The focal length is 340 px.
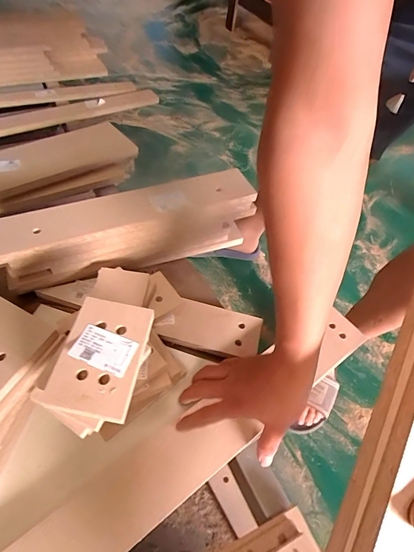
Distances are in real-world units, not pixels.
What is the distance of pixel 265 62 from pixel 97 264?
187.2cm

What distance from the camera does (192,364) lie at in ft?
1.673

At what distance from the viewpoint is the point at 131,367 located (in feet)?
1.113

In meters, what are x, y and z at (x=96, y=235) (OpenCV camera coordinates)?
(-0.171, -0.063, 0.511)

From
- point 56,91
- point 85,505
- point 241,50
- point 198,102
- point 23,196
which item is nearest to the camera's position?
point 85,505

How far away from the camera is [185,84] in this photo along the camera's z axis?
5.740 feet

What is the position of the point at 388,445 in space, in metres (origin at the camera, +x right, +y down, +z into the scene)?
(0.154, 0.144, 0.295)

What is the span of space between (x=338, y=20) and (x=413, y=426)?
312 mm

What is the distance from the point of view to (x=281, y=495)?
0.458 m

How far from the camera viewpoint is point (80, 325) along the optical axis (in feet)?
1.170

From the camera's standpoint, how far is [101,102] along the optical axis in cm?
99.2

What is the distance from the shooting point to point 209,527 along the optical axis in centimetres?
65.9

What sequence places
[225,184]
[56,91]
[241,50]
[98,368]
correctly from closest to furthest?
[98,368], [225,184], [56,91], [241,50]

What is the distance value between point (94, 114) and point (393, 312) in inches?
36.88

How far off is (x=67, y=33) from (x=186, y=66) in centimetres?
91.9

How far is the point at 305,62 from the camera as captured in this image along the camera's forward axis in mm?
231

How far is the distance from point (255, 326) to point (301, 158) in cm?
33.8

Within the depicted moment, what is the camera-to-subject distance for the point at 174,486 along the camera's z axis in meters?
0.411

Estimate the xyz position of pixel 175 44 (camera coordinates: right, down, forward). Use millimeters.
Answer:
(-198, -1447, 2047)

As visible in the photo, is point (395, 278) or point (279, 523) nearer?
point (279, 523)

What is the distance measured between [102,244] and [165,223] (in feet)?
0.359

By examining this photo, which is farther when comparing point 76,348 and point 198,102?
point 198,102

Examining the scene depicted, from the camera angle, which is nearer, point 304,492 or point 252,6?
point 304,492
